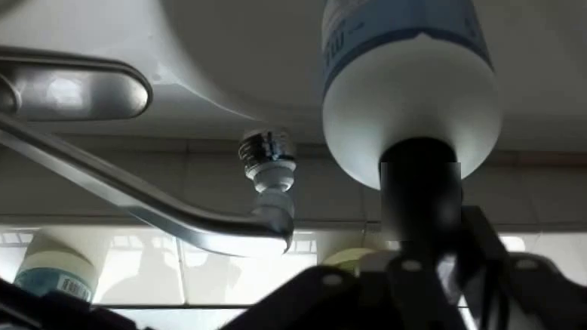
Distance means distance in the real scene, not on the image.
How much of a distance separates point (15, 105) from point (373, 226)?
29.4 cm

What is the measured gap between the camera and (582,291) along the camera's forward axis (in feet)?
0.379

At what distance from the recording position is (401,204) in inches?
6.26

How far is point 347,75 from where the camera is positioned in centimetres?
17.7

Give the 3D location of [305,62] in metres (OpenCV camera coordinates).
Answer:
(0.012, -0.099, 0.539)

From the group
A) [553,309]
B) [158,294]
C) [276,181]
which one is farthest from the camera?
[158,294]

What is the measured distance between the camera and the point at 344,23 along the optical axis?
0.193 meters

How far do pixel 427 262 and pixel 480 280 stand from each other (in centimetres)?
1.9

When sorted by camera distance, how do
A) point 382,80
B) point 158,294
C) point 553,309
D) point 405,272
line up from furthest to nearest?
point 158,294 > point 382,80 > point 405,272 > point 553,309

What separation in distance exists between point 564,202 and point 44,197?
17.35 inches

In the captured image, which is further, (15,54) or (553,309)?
(15,54)

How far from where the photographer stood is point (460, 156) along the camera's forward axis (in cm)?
18.0

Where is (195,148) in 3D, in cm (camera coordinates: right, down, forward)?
(-8.6, -1.4, 49.6)

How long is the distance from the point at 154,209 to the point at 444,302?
0.788ft

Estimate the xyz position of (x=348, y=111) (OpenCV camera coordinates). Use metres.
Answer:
(0.018, -0.017, 0.179)

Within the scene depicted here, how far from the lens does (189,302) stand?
509 millimetres

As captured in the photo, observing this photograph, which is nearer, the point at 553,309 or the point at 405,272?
the point at 553,309

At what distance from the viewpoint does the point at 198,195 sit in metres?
0.464

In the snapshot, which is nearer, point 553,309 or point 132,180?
point 553,309

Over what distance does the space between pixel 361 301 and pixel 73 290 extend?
378 millimetres

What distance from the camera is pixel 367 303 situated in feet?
0.393

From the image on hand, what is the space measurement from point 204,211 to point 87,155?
95 millimetres

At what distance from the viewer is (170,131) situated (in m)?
0.489
